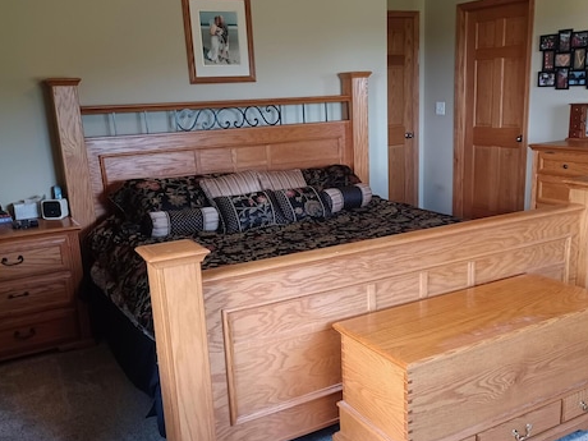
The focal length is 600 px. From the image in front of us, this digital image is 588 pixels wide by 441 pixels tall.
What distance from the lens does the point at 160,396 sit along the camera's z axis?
2.19 meters

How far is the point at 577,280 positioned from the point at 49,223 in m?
2.84

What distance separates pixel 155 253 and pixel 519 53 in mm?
4101

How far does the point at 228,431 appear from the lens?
2107mm

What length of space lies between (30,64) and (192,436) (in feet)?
8.36

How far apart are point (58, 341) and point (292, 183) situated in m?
1.66

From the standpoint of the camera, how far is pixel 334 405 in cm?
233

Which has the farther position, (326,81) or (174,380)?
(326,81)

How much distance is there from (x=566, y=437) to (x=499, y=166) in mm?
3252

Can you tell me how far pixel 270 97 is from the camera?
167 inches

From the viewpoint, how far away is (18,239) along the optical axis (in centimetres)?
325

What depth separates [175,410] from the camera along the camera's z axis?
1.93 metres

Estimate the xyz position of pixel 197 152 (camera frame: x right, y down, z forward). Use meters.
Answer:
(-0.62, -0.44, 3.94)

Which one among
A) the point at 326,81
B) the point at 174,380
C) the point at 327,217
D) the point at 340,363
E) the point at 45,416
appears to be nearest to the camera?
the point at 174,380

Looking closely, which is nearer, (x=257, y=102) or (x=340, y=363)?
(x=340, y=363)

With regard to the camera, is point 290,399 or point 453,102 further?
point 453,102

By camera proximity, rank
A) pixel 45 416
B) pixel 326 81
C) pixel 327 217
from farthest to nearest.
1. pixel 326 81
2. pixel 327 217
3. pixel 45 416

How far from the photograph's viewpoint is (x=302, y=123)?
14.2ft

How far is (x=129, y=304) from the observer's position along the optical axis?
2638 mm

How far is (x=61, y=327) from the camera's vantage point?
11.2 ft

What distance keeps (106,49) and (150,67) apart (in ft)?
0.90

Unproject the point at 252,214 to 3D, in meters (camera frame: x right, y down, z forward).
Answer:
(-0.24, -0.04, 3.45)

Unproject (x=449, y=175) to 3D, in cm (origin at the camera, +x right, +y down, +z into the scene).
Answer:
(149, -43, 569)
